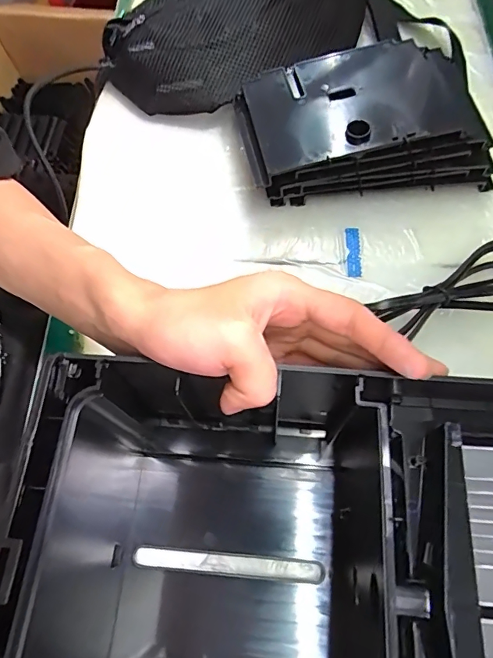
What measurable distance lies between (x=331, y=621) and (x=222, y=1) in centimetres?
53.1

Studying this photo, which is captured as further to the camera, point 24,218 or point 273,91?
point 273,91

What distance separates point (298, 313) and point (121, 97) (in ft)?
1.254

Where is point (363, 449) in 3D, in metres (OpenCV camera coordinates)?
(0.082, 0.084, 0.317)

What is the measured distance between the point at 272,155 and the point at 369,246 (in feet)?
0.376

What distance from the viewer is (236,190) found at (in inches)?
16.89

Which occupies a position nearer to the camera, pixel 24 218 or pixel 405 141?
pixel 24 218

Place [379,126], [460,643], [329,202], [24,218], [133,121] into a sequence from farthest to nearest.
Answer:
[133,121] → [329,202] → [379,126] → [24,218] → [460,643]

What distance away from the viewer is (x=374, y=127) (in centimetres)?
37.2

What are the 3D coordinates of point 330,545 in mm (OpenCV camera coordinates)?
(56, 145, 304)

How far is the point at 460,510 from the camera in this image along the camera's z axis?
0.201 meters

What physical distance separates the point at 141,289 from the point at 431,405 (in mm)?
168

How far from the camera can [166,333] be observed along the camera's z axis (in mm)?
207

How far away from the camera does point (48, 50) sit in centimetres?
112.4

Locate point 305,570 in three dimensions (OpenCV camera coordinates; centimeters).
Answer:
(4.0, 16.1, 30.4)

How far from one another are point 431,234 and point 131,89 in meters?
0.335

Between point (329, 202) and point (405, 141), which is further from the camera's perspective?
point (329, 202)

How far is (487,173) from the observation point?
0.396 m

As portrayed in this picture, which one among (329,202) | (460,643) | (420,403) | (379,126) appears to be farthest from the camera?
(329,202)

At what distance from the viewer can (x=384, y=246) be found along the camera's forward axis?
0.397 m

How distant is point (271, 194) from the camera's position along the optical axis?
0.396 m

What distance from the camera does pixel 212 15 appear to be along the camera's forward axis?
43.7 centimetres

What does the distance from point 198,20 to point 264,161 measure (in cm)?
19.4
